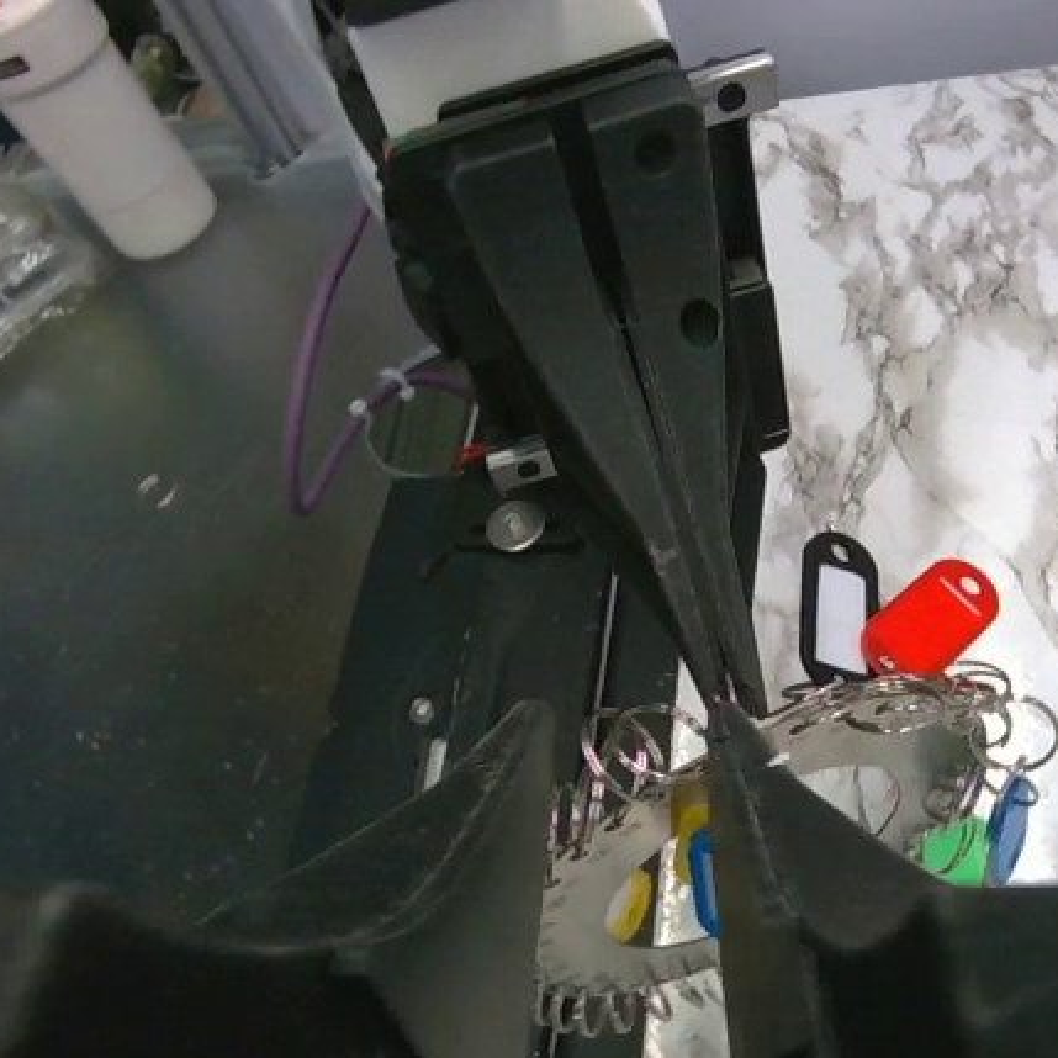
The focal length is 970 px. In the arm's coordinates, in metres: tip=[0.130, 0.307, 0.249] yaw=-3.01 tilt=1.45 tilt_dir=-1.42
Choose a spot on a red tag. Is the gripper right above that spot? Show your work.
Red tag: at (948, 605)
Where the gripper would land: (761, 1010)
Error right in the picture ≈ 0.058 m
Error up in the picture ≈ 0.043 m
Picture right, in the arm's axes = (cos(yaw), sin(yaw)) = (cos(-3.01), sin(-3.01)) = (-0.991, -0.131)
Picture up, in the arm's axes = (-sin(yaw), cos(yaw)) = (0.131, -0.991)
Move = error right · picture right + error up · picture up = 0.058 · (-0.991, -0.131) + 0.043 · (0.131, -0.991) = (-0.052, -0.050) m
Target = tip + move = (0.130, 0.307) + (-0.052, -0.050) = (0.078, 0.257) m
Distance to move = √((-0.052)² + (-0.050)²) = 0.072 m
Lined up (within 0.02 m)? 0.072 ≥ 0.02, so no
